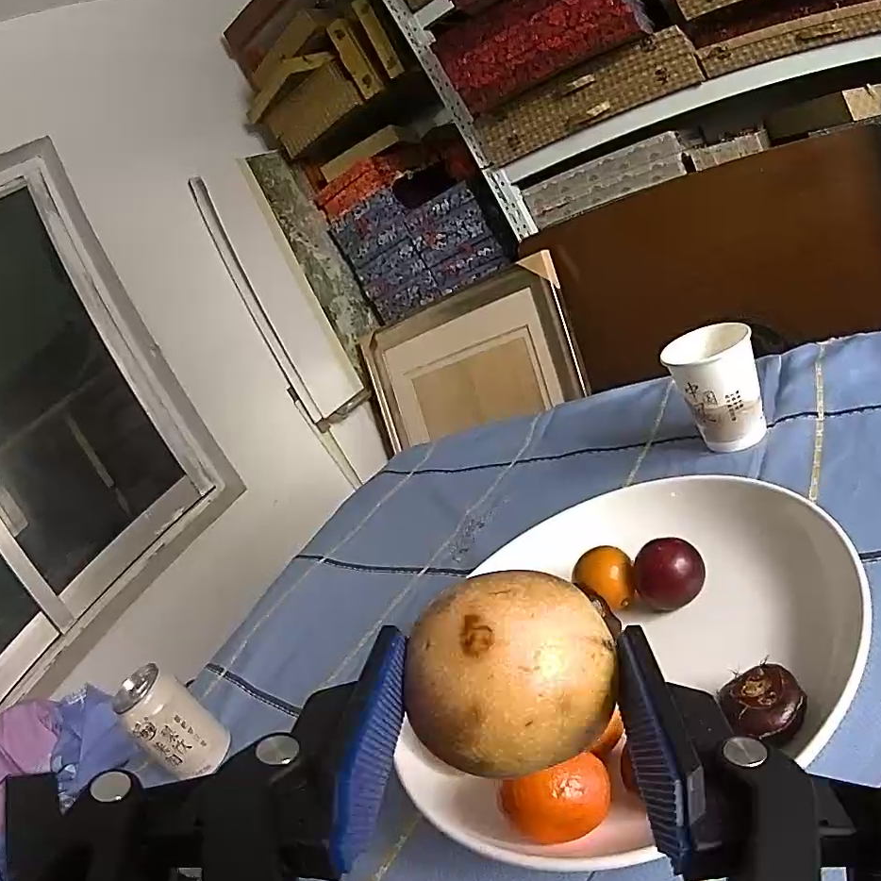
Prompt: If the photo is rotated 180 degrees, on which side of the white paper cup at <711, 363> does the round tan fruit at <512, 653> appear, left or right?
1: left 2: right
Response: 2

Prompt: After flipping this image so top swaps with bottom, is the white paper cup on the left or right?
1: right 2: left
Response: 1

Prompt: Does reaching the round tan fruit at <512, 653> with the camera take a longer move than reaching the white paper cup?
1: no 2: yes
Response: 1

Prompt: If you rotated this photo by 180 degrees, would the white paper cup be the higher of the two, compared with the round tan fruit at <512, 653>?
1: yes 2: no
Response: 2

